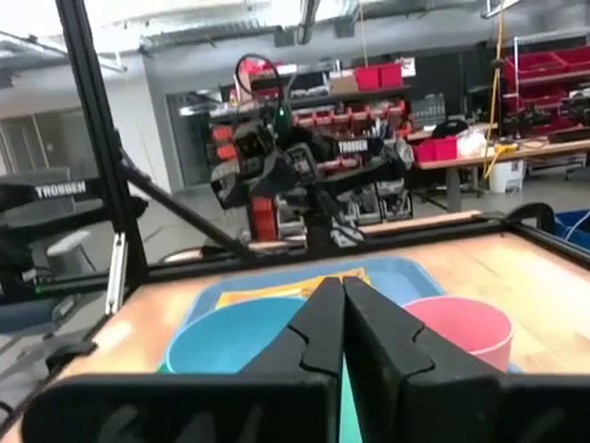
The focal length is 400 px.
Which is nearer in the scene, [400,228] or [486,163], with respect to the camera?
[400,228]

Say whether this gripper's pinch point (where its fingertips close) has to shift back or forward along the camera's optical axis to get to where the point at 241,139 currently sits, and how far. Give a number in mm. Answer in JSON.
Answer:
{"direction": "forward", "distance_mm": 521}

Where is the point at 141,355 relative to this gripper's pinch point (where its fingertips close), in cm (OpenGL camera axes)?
(-21.1, -15.5, -41.1)

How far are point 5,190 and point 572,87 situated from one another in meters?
4.462

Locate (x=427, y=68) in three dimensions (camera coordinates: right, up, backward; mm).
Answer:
(1485, 1718, -4457)

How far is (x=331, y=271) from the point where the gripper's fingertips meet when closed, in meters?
0.595

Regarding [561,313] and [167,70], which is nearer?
[561,313]

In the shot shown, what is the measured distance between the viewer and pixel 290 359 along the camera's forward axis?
6.2 cm

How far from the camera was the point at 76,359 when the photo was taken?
0.531 metres

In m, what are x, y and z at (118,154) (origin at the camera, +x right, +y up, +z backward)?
(-0.316, 0.120, -0.715)

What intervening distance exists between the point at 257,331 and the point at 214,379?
40.6cm

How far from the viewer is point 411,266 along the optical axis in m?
0.617

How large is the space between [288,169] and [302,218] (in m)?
0.180

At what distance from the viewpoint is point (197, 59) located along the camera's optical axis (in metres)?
4.820

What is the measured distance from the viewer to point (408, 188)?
7.903ft

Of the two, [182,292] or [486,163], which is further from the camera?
[486,163]

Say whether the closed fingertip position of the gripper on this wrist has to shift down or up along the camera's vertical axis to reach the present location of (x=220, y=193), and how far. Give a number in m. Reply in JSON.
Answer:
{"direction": "up", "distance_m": 0.064}

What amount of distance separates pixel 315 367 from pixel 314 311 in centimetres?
2.2

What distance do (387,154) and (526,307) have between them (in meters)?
0.471

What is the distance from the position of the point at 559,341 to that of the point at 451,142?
2080 millimetres

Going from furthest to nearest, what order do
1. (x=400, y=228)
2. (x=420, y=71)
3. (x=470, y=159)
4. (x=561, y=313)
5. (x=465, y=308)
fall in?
1. (x=420, y=71)
2. (x=470, y=159)
3. (x=400, y=228)
4. (x=561, y=313)
5. (x=465, y=308)

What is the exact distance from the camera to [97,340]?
57.6 centimetres

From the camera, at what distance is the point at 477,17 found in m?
4.654

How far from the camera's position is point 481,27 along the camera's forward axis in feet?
15.321

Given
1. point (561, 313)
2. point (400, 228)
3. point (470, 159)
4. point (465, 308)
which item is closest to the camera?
point (465, 308)

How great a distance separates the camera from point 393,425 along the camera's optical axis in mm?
64

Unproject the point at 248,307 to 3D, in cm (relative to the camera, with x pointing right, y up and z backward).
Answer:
(-4.9, -9.1, -42.5)
